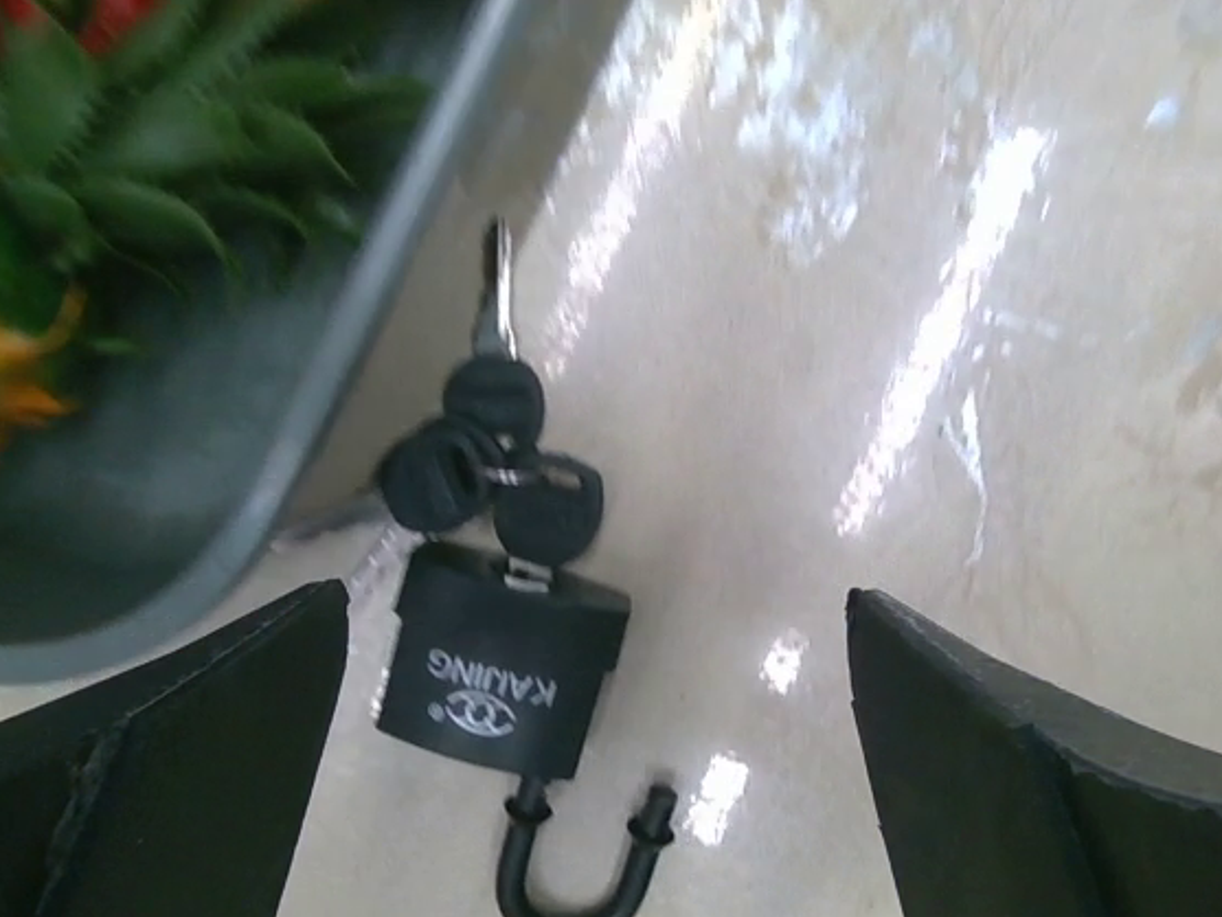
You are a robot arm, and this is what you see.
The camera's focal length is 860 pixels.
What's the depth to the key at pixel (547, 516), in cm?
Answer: about 21.5 cm
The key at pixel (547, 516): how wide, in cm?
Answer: about 2.7 cm
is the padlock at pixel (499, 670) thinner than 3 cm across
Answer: no
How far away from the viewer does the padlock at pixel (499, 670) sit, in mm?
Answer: about 206 mm
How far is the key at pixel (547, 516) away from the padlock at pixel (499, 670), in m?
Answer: about 0.039 m
